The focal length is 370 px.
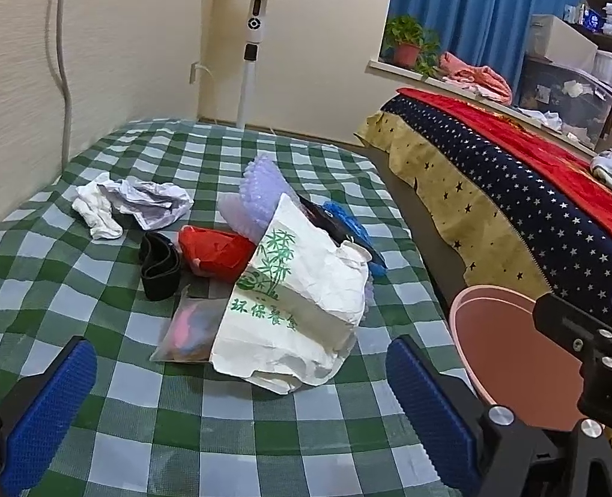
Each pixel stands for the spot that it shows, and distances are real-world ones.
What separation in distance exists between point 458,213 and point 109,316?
678mm

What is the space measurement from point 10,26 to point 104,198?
21.4cm

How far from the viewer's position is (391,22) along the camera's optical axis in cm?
165.6

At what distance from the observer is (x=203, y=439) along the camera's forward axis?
7.56 inches

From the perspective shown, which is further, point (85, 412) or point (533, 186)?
point (533, 186)

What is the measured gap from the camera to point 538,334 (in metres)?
0.43

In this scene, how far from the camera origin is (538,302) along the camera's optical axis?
0.16 m

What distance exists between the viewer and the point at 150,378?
215 mm

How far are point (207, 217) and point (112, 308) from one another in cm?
17.0

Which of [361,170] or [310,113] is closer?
[361,170]

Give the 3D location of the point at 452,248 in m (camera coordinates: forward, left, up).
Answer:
(0.745, -0.313, -0.001)

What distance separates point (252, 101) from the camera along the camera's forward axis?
5.176 feet

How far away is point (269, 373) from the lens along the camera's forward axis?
0.22m

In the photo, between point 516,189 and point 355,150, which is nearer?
point 516,189

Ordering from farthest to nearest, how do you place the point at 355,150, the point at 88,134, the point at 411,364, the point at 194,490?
the point at 355,150 → the point at 88,134 → the point at 194,490 → the point at 411,364

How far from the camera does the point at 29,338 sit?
19.5 cm

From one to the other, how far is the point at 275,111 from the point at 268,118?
0.150 ft

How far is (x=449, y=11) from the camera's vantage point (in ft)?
6.34

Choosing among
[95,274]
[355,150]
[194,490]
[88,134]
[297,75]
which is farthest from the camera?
[355,150]

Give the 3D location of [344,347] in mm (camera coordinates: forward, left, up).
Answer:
(257, -29, -70)

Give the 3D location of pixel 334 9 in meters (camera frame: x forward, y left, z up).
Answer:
(1.390, -0.169, 1.042)

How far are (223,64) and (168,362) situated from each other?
5.116ft

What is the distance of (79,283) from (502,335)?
0.51 metres
